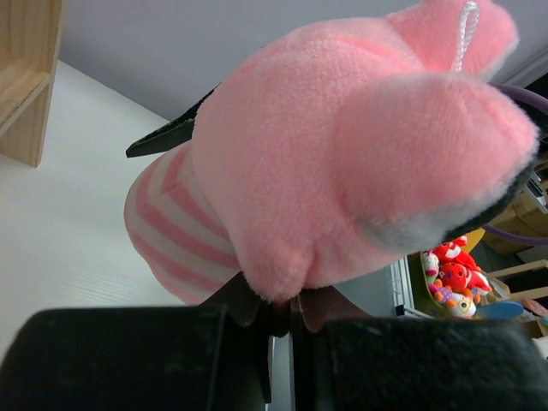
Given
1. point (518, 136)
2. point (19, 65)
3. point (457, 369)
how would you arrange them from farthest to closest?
point (19, 65) > point (518, 136) > point (457, 369)

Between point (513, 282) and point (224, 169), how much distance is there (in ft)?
11.604

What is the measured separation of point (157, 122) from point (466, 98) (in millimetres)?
767

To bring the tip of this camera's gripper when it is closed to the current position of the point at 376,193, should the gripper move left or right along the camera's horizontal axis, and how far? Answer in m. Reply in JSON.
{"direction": "right", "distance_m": 0.022}

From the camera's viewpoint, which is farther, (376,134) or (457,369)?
(376,134)

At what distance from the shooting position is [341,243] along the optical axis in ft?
0.277

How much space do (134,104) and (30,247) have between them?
0.380 m

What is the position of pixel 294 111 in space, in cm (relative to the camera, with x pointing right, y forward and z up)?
(0.4, 8.8, 2.5)

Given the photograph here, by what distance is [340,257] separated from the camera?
0.086 meters

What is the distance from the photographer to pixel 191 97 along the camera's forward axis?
2.534 ft

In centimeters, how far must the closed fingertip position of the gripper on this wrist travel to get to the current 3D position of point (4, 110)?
37.8

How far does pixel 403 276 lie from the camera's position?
0.998 metres

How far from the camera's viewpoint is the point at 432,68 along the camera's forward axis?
0.092m

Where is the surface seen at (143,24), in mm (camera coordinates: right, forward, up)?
(-265, 650, 357)

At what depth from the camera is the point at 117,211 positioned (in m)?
0.599

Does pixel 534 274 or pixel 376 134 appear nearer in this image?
pixel 376 134

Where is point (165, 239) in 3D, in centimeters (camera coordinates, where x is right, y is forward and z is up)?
(-5.1, 15.2, -1.5)

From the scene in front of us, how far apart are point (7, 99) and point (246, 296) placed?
1.388ft

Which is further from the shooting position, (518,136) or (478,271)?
(478,271)

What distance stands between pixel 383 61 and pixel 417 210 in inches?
1.65

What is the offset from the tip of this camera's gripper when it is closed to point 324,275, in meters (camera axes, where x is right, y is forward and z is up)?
(0.012, -0.060, 0.001)

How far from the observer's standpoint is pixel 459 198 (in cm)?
7.1

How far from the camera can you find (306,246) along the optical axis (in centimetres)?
8.5

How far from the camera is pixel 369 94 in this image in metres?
0.082

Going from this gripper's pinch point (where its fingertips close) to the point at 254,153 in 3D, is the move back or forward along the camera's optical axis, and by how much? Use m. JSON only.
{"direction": "back", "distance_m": 0.058}

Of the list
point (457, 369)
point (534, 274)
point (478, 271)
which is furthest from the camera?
point (534, 274)

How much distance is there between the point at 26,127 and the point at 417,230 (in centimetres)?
57.9
